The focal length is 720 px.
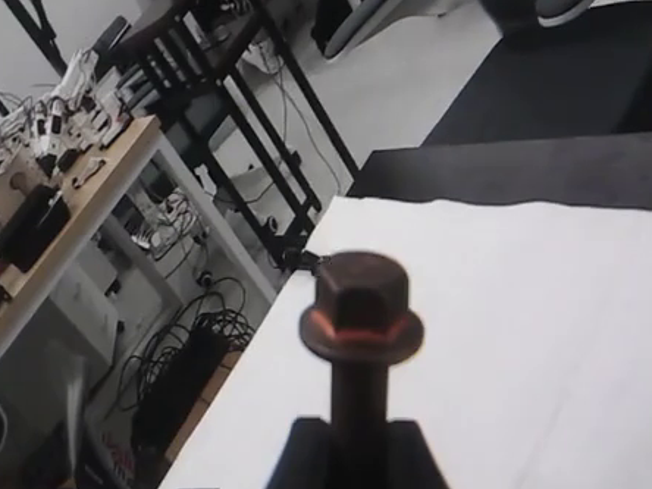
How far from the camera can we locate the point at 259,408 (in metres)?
0.572

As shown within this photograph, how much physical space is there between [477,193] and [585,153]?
0.092m

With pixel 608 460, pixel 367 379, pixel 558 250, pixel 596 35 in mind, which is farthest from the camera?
pixel 596 35

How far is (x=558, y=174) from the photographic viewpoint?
53.6 centimetres

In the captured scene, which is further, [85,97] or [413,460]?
[85,97]

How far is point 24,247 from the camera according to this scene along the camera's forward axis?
1.293m

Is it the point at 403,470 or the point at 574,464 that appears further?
the point at 574,464

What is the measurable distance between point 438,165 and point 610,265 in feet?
0.790

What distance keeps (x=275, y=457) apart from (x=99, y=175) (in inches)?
39.45

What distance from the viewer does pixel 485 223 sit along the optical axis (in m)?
0.548

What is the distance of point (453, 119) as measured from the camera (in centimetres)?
120.7

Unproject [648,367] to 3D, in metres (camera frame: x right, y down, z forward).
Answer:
(0.172, 0.066, 0.376)

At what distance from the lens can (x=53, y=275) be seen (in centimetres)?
127.3

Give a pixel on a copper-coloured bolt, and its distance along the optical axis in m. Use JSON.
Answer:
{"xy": [357, 319], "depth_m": 0.096}

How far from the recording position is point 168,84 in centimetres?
183.2

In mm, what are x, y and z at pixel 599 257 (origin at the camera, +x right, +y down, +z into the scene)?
(175, 8, 451)

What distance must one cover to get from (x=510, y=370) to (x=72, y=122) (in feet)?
4.299

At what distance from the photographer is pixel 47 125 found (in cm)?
150.4
